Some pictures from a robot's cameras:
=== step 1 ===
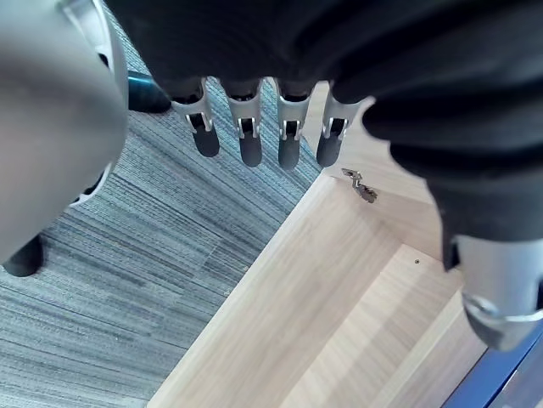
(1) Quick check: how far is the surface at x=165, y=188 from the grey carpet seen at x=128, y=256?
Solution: about 18.0cm
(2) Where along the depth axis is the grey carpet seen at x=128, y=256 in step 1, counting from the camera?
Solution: about 58.9cm
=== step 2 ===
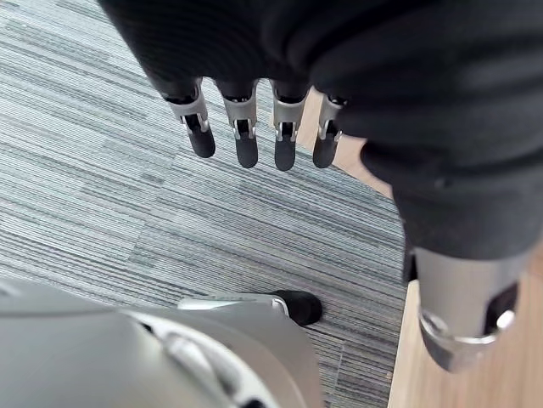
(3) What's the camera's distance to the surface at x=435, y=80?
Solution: about 4.0cm
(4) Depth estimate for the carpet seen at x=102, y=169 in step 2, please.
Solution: about 53.8cm
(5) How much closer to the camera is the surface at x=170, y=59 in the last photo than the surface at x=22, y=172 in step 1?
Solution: 3.9cm
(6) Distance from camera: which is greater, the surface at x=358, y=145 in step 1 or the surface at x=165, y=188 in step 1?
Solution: the surface at x=165, y=188 in step 1
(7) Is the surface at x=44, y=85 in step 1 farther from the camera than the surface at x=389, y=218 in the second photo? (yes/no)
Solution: no
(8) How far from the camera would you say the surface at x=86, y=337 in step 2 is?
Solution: about 6.7cm
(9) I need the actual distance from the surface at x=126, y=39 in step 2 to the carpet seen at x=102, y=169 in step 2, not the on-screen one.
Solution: about 57.6cm
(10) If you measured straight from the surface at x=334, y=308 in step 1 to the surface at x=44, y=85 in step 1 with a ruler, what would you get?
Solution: about 79.2cm
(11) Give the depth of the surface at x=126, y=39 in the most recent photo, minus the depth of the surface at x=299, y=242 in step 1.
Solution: -60.8cm
